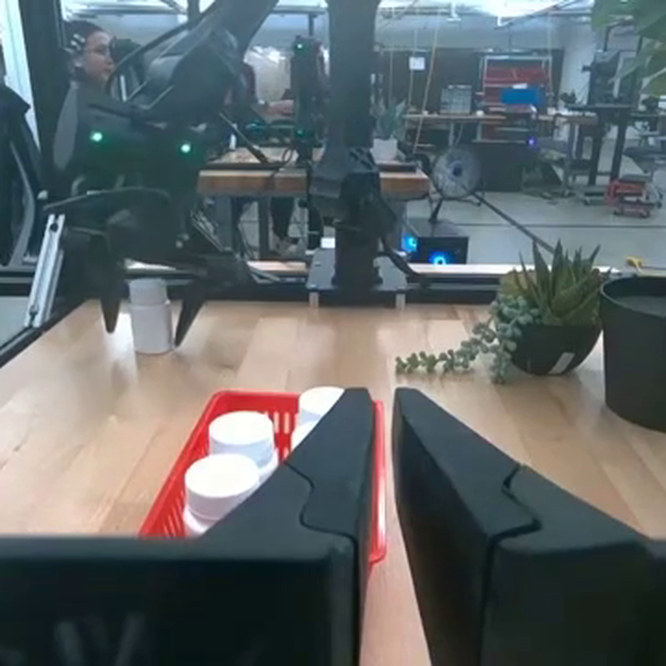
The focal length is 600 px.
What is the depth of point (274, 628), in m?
0.035
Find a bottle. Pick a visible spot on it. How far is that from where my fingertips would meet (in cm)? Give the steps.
Where the fingertips would meet: at (378, 435), depth ≈ 10.9 cm
Bottle: at (148, 308), depth ≈ 58.3 cm
Ahead = object depth - fingertip depth = 58.3 - 10.9 = 47.4 cm
Right of the fingertips ≈ -17.8 cm
Down from the fingertips ≈ -4.4 cm
Distance = √(ahead² + right² + down²) = √(47.4² + (-17.8)² + (-4.4)²) = 50.8 cm
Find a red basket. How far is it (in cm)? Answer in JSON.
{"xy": [280, 406], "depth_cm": 39.9}
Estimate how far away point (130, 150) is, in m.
0.535
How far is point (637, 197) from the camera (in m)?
4.268
